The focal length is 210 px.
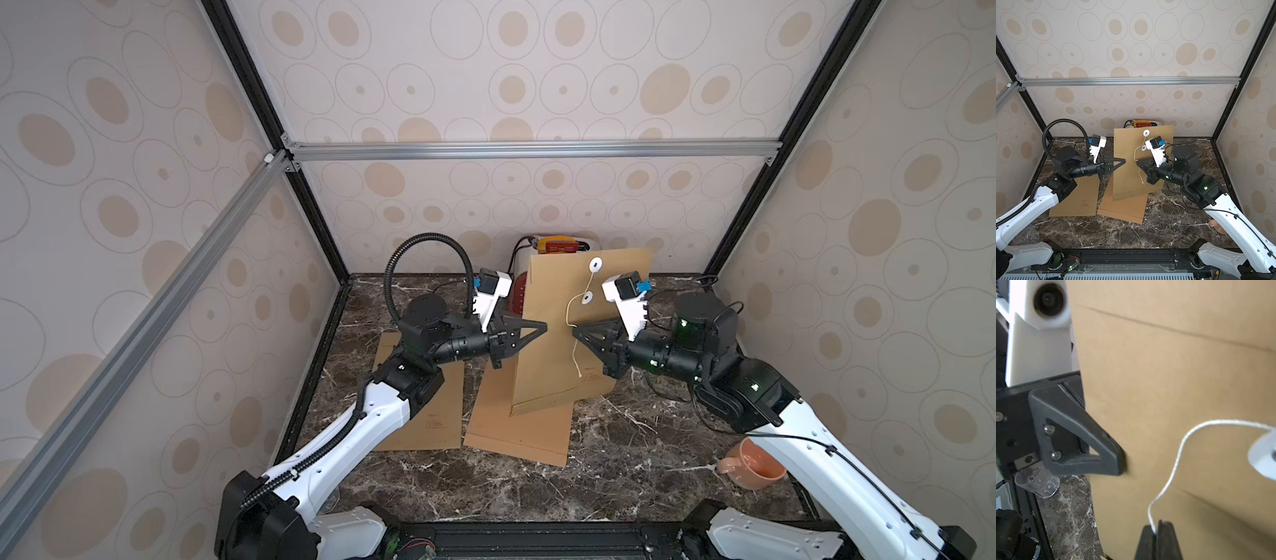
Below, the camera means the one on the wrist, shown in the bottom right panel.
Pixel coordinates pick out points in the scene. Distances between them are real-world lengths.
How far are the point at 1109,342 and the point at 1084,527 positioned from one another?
1.744 feet

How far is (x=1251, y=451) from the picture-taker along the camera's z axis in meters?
0.078

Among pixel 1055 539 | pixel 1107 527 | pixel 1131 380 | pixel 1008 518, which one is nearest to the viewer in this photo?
pixel 1131 380

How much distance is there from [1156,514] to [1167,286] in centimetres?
12.5

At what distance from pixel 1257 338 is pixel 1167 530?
72mm

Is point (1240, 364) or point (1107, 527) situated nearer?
point (1240, 364)

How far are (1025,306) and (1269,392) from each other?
0.135m

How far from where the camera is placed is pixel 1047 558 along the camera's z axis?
51.9 cm

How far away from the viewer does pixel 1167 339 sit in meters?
0.076

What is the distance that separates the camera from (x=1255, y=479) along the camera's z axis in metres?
0.083

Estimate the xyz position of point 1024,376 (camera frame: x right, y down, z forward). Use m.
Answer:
(-0.084, -0.031, 0.169)

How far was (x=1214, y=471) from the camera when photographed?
95 mm

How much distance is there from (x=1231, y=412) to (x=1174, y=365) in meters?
0.027

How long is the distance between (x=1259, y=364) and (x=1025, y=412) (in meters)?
0.152

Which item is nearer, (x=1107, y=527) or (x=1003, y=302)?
(x=1003, y=302)

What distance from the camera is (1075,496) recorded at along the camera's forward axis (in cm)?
61.0

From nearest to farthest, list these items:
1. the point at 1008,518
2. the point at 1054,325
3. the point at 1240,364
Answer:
the point at 1240,364, the point at 1054,325, the point at 1008,518

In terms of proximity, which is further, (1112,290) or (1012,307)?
(1012,307)

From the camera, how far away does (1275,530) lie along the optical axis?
0.293 feet

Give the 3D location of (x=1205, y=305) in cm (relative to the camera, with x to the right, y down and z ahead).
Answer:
(2.1, -3.3, 6.2)

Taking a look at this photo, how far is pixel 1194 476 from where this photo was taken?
0.105 m

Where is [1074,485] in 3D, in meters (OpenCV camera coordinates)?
(-0.173, 0.176, 0.636)

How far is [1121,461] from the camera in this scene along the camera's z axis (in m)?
0.130
